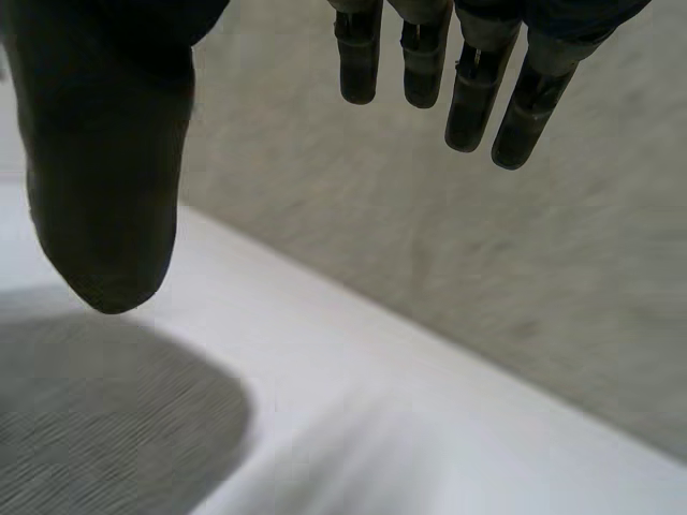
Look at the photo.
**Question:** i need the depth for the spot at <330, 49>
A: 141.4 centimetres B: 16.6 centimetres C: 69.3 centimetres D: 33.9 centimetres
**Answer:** C

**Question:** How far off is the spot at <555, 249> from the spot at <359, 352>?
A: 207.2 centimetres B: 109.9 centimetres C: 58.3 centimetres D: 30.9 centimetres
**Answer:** D

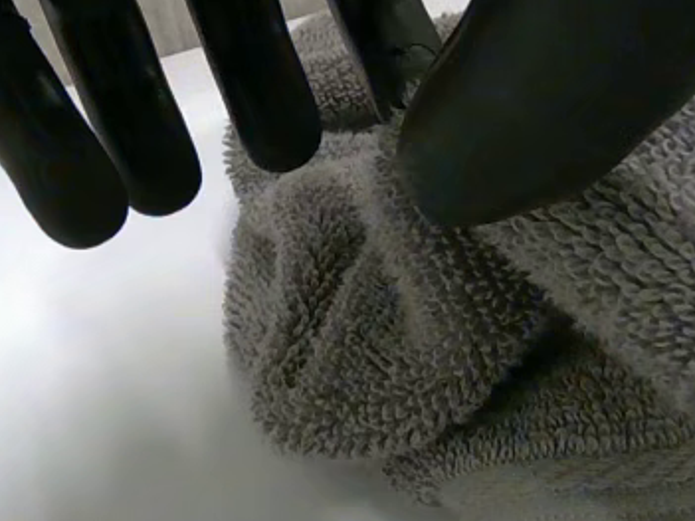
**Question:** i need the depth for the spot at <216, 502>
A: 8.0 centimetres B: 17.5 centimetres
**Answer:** B

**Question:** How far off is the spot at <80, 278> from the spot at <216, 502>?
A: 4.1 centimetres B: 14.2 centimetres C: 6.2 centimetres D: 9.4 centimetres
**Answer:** B

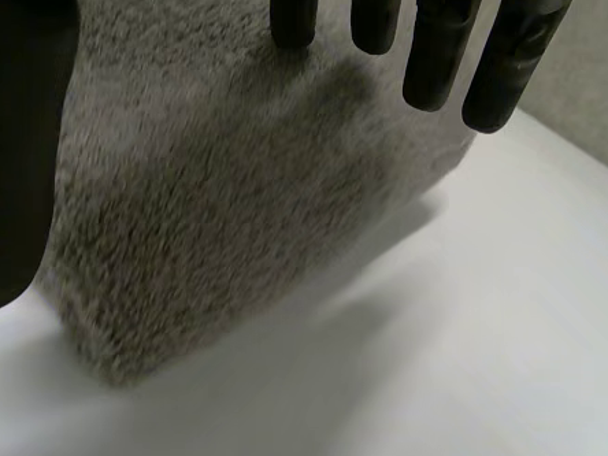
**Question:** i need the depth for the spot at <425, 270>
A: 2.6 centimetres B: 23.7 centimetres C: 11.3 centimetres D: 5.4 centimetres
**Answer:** B

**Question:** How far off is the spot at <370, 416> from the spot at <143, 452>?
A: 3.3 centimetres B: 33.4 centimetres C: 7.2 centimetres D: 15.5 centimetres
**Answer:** C

